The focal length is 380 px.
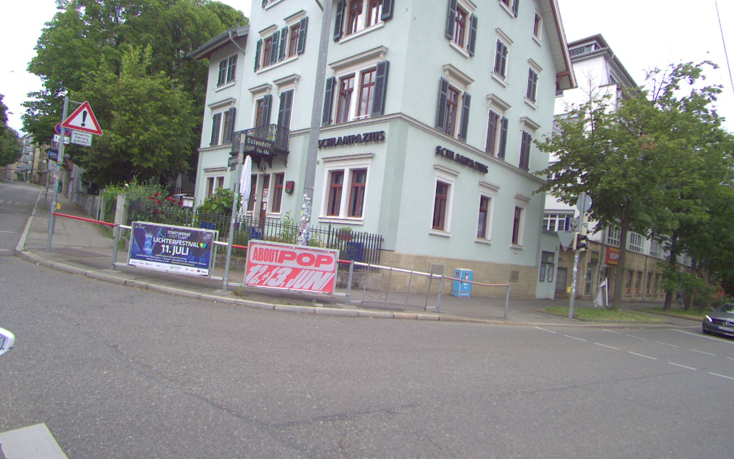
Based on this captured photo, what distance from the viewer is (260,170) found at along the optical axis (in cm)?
1721

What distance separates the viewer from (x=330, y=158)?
47.6ft

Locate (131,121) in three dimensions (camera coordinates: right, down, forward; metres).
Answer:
(-14.40, -6.88, 22.90)

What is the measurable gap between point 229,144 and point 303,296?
14.1 meters

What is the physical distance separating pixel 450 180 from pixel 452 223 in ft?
5.36

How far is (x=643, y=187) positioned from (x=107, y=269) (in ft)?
63.0

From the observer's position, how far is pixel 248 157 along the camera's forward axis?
17.3 m

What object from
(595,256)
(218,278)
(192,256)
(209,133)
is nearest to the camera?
(192,256)

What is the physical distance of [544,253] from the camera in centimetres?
2062

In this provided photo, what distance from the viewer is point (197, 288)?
7.76m

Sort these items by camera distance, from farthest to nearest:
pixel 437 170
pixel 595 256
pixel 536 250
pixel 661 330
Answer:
pixel 595 256, pixel 536 250, pixel 661 330, pixel 437 170

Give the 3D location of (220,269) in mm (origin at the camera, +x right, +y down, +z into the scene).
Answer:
(-4243, 824, 10789)

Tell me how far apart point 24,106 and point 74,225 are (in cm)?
1459

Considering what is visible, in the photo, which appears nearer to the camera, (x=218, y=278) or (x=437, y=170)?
(x=218, y=278)

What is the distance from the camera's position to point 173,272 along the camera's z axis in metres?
7.81

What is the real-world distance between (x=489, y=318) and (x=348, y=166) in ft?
23.6

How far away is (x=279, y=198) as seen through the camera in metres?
16.8

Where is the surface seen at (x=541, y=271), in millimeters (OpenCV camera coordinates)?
(9401, 1652, 20477)

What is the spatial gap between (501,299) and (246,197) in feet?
38.0

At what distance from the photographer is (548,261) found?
21.1m

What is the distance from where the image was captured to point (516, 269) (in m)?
18.4

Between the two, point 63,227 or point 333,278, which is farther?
point 63,227

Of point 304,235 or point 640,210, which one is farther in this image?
point 640,210
